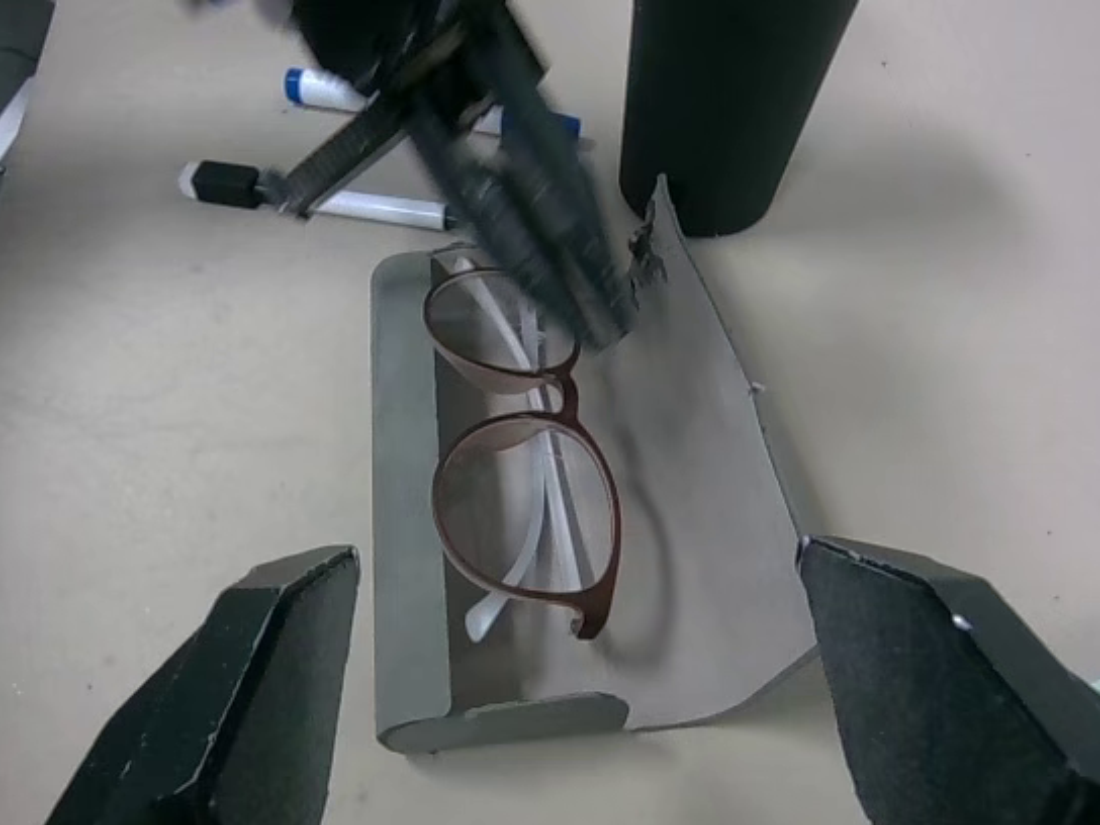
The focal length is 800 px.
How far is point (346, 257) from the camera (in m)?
0.28
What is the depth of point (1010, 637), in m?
0.07
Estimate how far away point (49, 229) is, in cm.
29.3
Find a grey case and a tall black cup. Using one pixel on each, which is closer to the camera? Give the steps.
Grey case: at (658, 546), depth ≈ 21.2 cm
Tall black cup: at (728, 102), depth ≈ 23.6 cm
Compare the depths: 21.2 < 23.6
Answer: grey case
